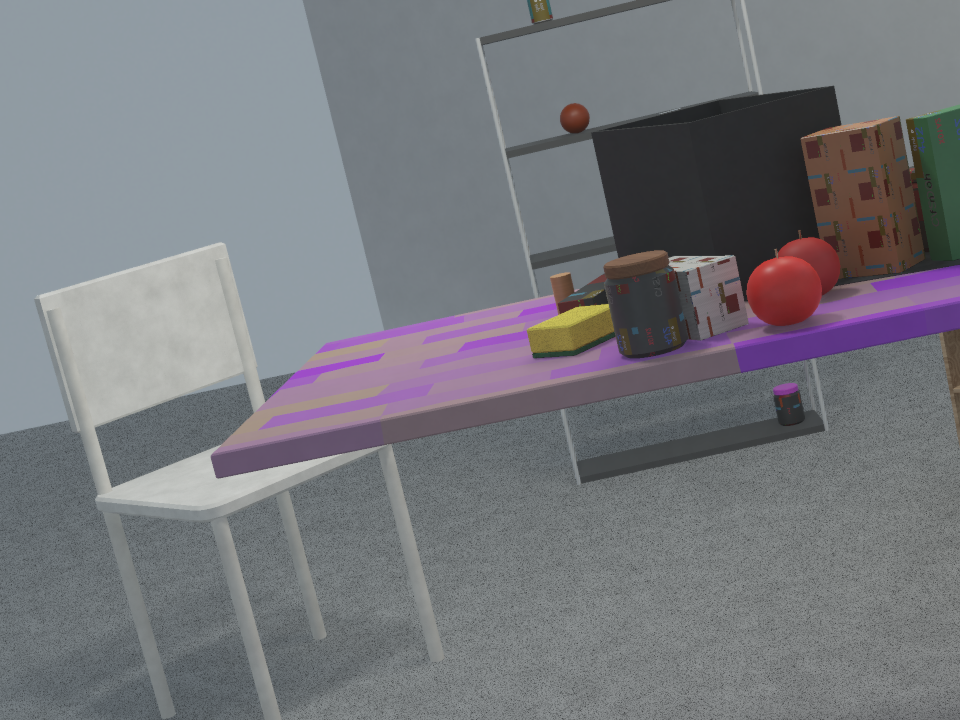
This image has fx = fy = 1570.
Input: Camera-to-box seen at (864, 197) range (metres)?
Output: That's 1.81 m.
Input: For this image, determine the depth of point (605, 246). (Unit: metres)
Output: That's 3.86 m.
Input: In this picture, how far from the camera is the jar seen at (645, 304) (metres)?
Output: Depth: 1.66 m.
